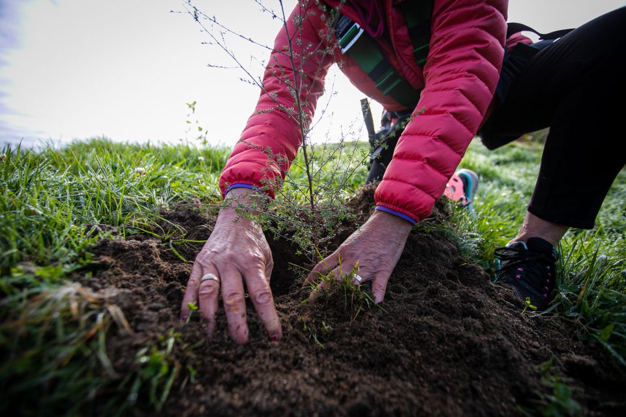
How far does the jacket cuff at 396,214 lie from the point of view of this shot, in cm? Format: JSON Answer: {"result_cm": 53.7}
Depth to the athletic shoe at 529,270, please. (Unit: cm) Format: JSON Answer: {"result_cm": 61.9}
Pick the farther one: the spot at pixel 324,293 or the spot at pixel 467,348. Format: JSON Answer: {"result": "spot at pixel 324,293"}
depth from camera for the spot at pixel 368,265
(Unit: cm) Format: JSON Answer: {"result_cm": 52.2}
